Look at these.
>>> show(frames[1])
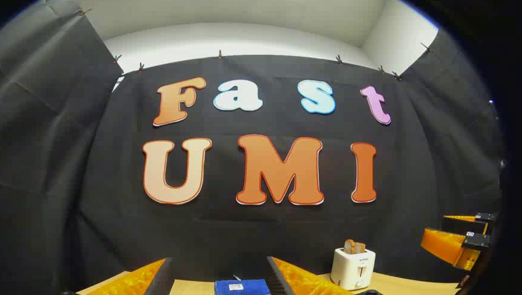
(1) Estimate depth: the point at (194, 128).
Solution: 0.817 meters
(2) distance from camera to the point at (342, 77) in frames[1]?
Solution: 1.019 meters
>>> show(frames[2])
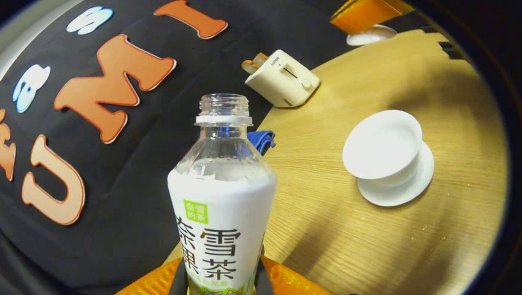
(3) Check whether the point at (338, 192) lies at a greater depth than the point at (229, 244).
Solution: yes
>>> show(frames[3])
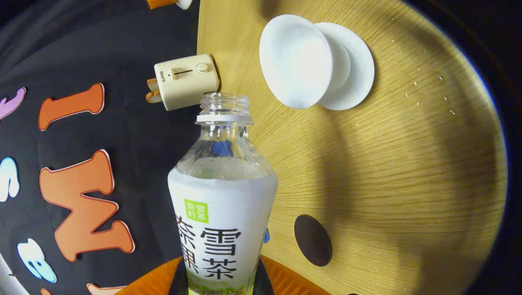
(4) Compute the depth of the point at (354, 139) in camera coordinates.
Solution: 0.172 meters
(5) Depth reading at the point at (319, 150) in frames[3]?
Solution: 0.225 meters
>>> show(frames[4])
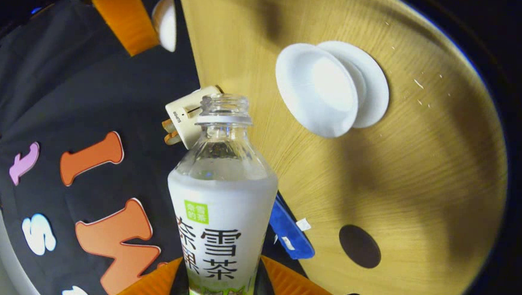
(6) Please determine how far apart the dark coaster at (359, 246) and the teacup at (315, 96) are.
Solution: 0.270 meters
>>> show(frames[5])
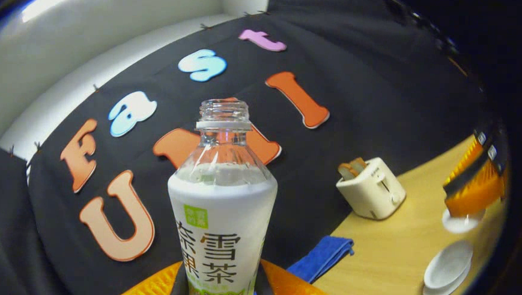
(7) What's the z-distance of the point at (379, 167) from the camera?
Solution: 0.488 meters
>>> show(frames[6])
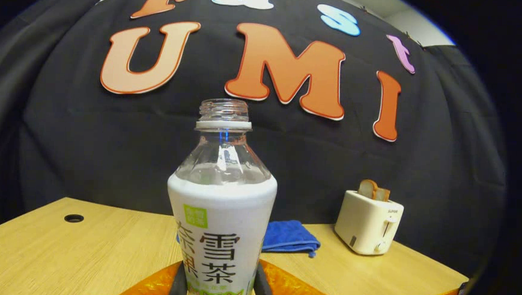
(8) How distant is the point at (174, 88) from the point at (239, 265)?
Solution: 0.468 meters
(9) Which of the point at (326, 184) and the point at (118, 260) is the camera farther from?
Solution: the point at (326, 184)
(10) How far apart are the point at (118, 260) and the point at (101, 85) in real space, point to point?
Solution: 0.509 meters
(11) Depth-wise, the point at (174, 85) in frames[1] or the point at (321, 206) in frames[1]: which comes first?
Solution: the point at (321, 206) in frames[1]
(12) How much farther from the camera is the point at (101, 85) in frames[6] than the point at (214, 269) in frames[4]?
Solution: 0.292 meters
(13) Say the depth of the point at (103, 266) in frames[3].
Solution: 0.319 meters
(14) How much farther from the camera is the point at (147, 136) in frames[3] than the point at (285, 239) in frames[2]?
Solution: 0.298 meters
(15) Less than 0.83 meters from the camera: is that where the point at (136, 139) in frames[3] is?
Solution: yes
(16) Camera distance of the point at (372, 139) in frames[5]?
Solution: 0.737 meters
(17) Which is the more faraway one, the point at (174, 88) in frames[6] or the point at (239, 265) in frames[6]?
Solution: the point at (174, 88) in frames[6]
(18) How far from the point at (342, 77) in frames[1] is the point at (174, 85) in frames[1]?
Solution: 0.961 meters
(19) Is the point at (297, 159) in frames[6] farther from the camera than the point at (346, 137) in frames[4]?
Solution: yes
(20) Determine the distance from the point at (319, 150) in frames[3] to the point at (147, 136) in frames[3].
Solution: 0.509 meters
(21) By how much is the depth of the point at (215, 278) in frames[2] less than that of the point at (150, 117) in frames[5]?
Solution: 0.566 meters
